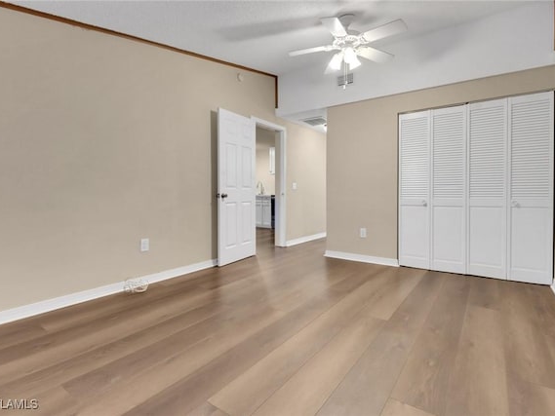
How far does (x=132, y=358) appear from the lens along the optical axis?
1.78 m

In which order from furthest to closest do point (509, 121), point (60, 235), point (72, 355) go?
point (509, 121) > point (60, 235) > point (72, 355)

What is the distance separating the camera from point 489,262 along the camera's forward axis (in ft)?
10.7

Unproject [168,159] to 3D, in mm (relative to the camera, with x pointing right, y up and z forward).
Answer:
(-1223, 547, 3402)

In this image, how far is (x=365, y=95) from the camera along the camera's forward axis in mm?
3971

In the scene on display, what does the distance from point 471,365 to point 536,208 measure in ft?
7.32

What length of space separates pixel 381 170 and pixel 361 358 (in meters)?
2.72

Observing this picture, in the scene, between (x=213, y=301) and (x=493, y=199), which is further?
(x=493, y=199)

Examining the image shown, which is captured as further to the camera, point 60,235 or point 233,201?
point 233,201

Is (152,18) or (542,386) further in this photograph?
(152,18)

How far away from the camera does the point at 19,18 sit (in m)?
2.40

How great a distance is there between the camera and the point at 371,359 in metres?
1.73

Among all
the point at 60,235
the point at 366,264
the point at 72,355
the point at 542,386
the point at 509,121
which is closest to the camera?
the point at 542,386

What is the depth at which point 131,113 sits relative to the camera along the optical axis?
307 centimetres

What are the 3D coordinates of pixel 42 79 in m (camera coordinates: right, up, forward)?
(-1.92, 1.05, 2.50)

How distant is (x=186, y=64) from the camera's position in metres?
3.58

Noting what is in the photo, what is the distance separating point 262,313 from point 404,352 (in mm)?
1066

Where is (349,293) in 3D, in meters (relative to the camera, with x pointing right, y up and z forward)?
(0.68, -0.81, 2.83)

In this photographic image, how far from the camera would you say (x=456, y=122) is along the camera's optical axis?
11.2 feet

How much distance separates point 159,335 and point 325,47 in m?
2.95

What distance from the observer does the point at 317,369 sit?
1632mm

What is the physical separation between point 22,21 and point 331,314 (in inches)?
132

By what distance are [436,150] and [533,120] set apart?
2.98 feet
